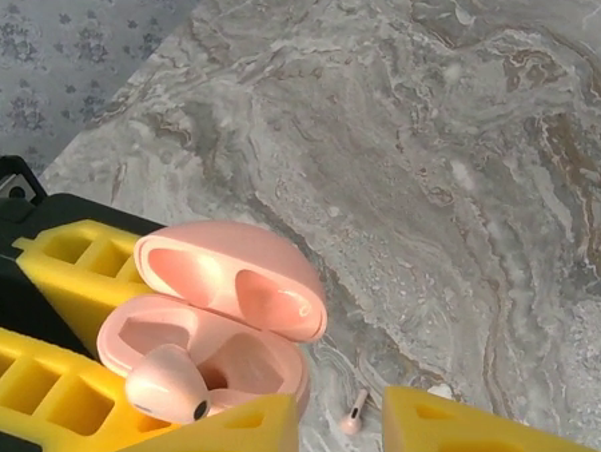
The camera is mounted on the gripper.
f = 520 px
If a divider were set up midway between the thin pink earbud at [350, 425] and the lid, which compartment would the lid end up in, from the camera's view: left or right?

Left

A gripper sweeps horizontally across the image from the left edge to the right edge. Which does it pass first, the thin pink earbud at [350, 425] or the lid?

The lid

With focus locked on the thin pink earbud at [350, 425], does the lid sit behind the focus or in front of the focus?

In front of the focus

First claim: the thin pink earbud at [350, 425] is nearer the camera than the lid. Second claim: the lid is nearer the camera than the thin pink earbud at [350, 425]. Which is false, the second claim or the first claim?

The first claim

